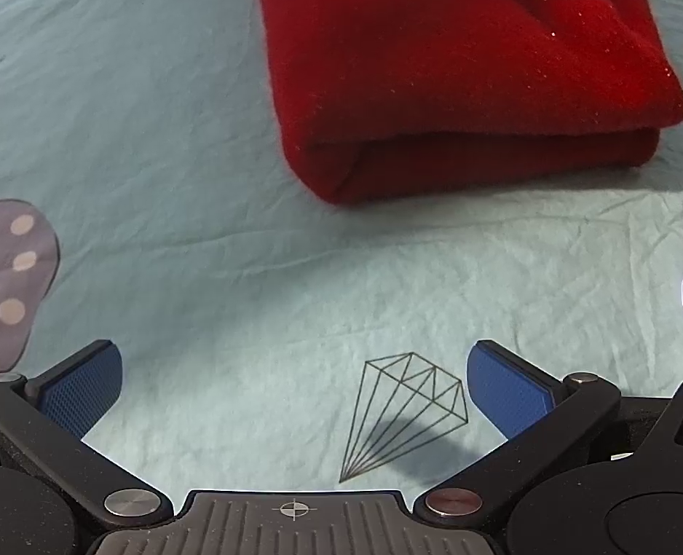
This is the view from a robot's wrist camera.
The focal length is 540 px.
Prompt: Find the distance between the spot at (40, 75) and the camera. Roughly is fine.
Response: ~14in.

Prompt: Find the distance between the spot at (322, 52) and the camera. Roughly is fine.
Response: ~9in.

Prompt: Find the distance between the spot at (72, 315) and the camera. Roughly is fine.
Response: ~10in.

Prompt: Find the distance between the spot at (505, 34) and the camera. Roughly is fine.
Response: ~9in.

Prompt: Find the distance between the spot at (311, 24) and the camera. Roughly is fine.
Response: ~9in.

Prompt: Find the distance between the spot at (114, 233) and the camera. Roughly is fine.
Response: ~10in.

